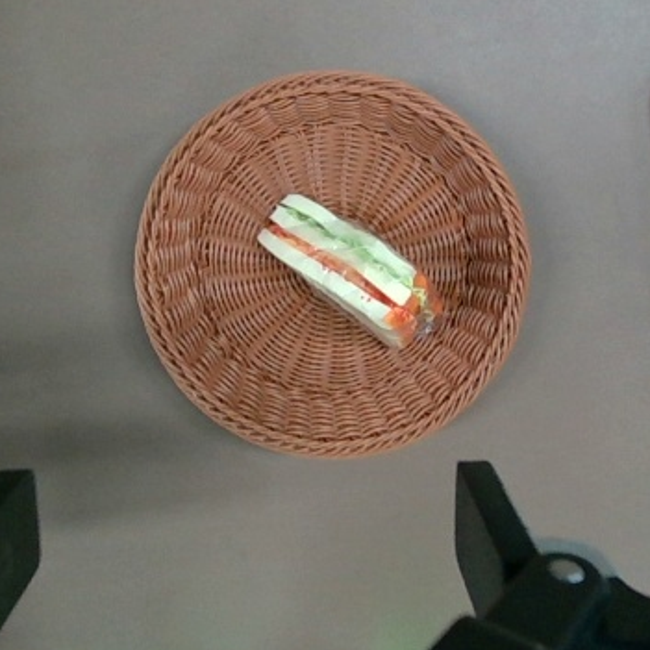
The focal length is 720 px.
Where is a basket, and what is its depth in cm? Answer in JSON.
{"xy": [210, 334], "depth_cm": 57.6}
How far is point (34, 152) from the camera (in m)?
0.574
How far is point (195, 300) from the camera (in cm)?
57.1
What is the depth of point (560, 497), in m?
0.625
